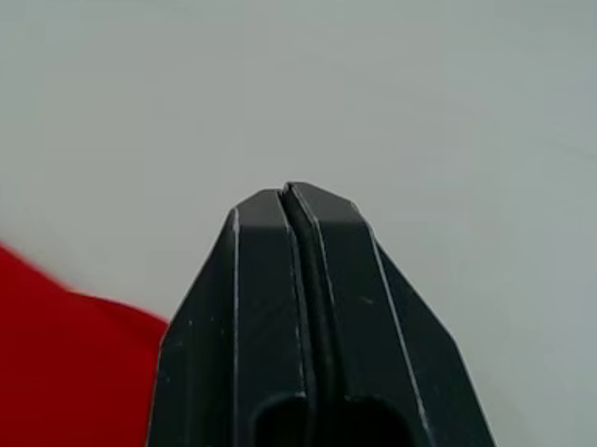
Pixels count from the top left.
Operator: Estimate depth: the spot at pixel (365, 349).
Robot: 61 mm
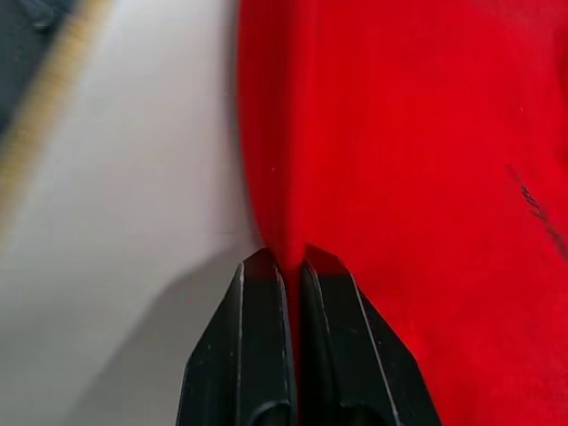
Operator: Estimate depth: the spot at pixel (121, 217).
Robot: 93 mm
